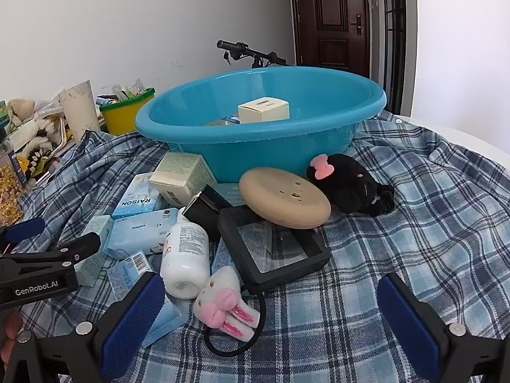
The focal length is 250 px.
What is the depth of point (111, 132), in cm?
53.4
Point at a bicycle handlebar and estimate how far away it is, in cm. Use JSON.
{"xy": [245, 50], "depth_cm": 93.6}
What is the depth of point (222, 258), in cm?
19.5
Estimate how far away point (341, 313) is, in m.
0.168
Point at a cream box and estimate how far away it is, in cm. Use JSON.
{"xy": [264, 109], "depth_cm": 36.1}
